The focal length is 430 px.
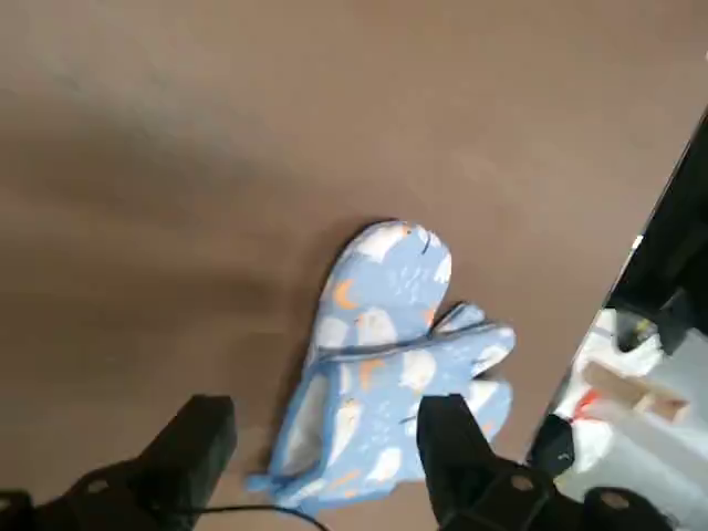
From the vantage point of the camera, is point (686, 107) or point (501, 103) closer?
point (501, 103)

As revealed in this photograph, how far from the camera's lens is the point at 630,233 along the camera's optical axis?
48.2 cm

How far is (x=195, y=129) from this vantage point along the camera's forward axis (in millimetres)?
238

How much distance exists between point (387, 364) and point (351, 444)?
0.209 feet

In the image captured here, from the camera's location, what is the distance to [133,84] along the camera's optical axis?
0.712ft

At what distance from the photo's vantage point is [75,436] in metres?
0.27

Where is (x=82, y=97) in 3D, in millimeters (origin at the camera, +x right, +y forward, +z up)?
(-136, 209, 85)

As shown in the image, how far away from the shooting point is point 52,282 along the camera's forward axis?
0.23 metres

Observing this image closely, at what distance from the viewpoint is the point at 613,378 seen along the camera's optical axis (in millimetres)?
1782

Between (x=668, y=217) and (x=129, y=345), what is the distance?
1240 mm

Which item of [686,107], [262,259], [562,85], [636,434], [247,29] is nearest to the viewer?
[247,29]

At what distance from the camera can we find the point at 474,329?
0.39 meters

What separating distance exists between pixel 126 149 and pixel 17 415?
169 mm

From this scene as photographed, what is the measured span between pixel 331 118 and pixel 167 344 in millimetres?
179

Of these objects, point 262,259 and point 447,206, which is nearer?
point 262,259

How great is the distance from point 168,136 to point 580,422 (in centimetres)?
223.9

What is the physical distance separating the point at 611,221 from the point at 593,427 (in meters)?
2.01

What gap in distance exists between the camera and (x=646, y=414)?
189.8cm

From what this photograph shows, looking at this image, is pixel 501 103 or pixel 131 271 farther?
pixel 501 103

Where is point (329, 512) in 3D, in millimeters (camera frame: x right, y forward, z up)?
(-27, 411, -235)

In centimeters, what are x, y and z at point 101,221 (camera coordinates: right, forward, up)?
(-14.0, 23.3, 2.6)

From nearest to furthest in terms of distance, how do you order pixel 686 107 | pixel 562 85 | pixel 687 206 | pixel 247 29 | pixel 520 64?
pixel 247 29, pixel 520 64, pixel 562 85, pixel 686 107, pixel 687 206

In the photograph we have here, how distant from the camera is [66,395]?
0.26m
